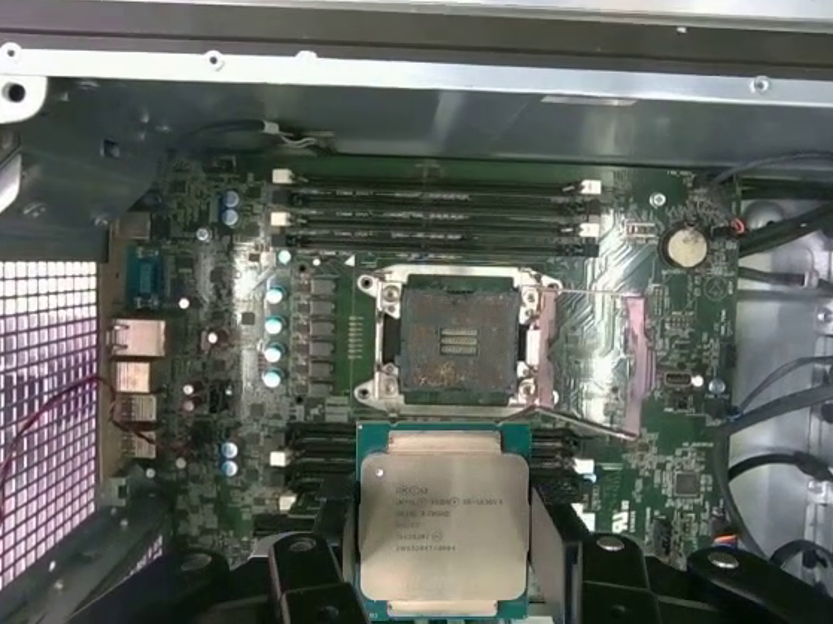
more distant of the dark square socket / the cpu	dark square socket
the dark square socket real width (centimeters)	5.9
